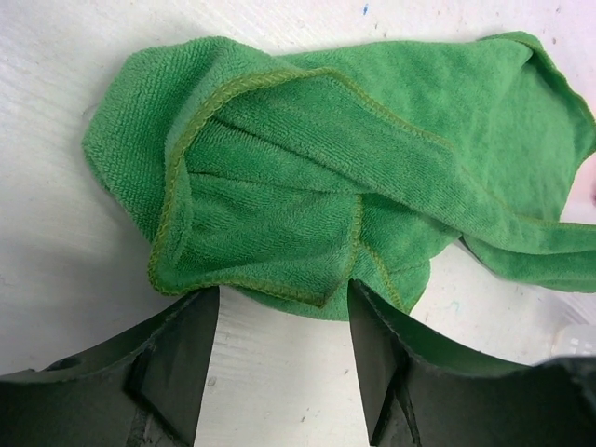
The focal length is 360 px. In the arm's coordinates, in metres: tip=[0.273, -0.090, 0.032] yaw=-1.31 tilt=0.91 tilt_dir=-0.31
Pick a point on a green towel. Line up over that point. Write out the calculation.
Green towel: pixel (277, 177)
Where the gripper would land: (277, 283)
Gap right in the image ≈ -0.001 m
Gap up in the image ≈ 0.044 m
Image right, in the arm's axes = (cos(yaw), sin(yaw)) = (cos(-1.31), sin(-1.31)) = (0.258, -0.966)
Image up, in the arm's axes = (-sin(yaw), cos(yaw)) = (0.966, 0.258)
Move = gap right × image right + gap up × image up = -0.001 × (0.258, -0.966) + 0.044 × (0.966, 0.258) = (0.042, 0.012) m
Target = tip + move = (0.273, -0.090) + (0.042, 0.012) = (0.315, -0.078) m
Length of the move = √(0.042² + 0.012²) = 0.044 m
Already lined up (within 0.02 m)? 0.044 ≥ 0.02, so no
